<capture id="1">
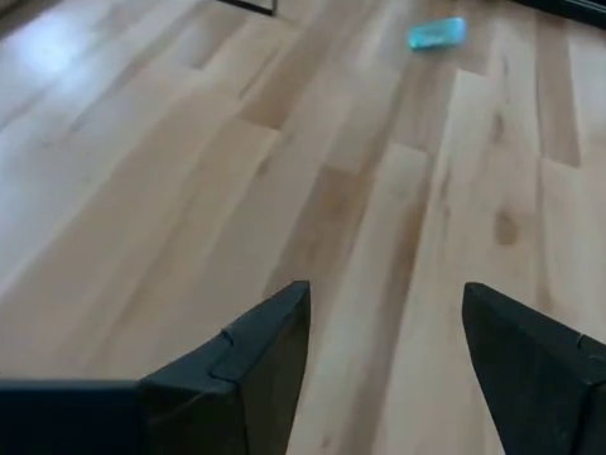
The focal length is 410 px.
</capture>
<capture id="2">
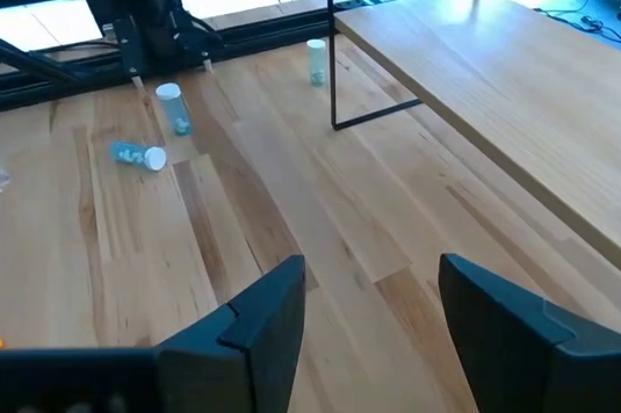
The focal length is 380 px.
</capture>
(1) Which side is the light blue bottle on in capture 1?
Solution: right
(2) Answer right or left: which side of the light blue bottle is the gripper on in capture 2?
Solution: right
